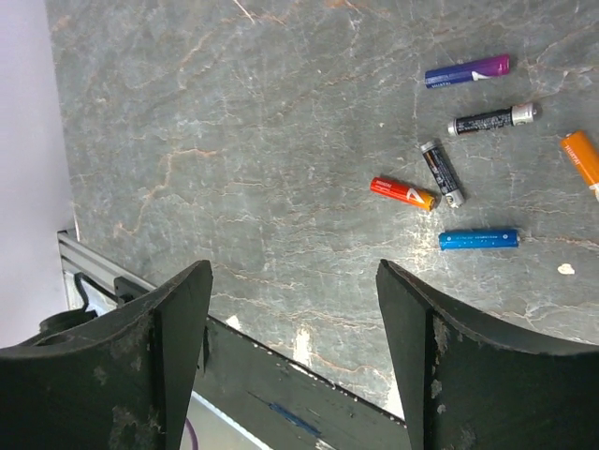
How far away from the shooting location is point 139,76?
39.9cm

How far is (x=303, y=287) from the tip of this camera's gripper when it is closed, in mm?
170

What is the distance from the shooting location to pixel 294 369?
0.343m

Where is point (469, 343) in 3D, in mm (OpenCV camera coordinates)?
(35, 24, 74)

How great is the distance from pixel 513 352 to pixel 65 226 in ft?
2.415

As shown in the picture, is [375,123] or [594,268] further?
[375,123]

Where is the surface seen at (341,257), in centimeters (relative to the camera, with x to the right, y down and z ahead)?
(3.4, 2.5, 28.6)

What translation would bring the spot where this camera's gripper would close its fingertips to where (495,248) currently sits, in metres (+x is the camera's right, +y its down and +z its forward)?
(0.120, -0.004, 0.067)

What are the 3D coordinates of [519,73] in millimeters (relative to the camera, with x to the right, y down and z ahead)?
(117, -80, 191)

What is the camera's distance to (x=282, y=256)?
0.324 m

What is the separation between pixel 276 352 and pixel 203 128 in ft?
0.746

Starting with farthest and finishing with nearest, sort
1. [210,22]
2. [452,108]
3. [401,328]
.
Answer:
1. [210,22]
2. [452,108]
3. [401,328]

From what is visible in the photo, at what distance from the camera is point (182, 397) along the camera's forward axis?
0.114 meters

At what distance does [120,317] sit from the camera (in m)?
0.091

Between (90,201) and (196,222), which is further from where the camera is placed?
(90,201)

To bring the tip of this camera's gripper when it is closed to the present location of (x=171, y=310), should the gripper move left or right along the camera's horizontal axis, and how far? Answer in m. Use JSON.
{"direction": "left", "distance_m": 0.034}

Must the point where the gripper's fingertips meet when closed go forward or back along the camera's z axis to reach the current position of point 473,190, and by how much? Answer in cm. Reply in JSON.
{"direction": "forward", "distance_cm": 6.8}

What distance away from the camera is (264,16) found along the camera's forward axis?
28.3 centimetres

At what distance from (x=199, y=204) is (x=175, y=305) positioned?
0.283 meters

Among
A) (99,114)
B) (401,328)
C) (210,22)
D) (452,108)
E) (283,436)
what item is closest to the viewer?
(401,328)

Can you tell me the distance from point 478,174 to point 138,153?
0.370 metres

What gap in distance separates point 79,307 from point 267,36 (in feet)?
1.946

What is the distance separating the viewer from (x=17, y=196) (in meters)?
0.575

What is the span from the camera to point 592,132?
0.178 m

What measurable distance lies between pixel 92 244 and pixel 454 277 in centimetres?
53.8

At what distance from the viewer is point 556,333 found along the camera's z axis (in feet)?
0.676

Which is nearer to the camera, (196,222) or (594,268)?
(594,268)
